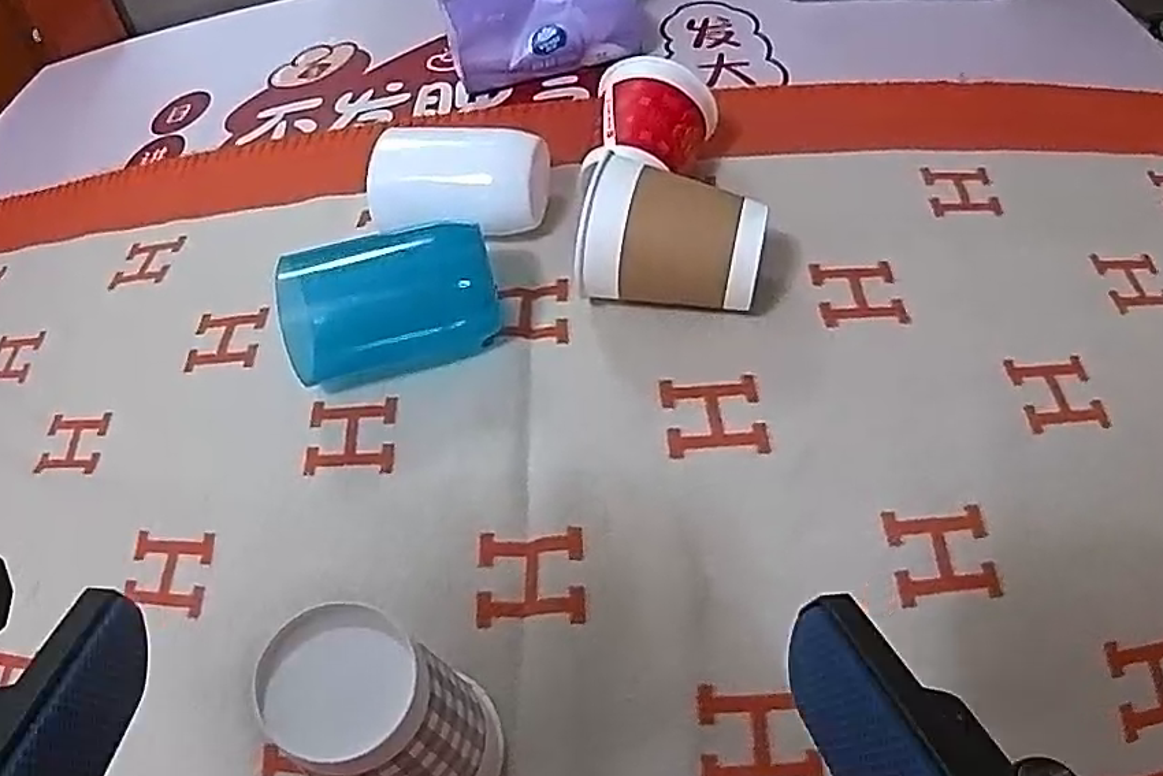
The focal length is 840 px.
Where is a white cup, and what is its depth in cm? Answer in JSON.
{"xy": [460, 182], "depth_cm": 45.7}
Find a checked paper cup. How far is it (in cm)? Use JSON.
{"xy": [398, 736], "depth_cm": 23.5}
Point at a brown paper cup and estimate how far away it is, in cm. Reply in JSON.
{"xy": [672, 251], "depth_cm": 38.8}
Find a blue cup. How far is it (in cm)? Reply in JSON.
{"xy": [385, 305], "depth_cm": 40.4}
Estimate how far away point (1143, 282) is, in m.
0.366
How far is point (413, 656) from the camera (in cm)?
24.6
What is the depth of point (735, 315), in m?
0.418
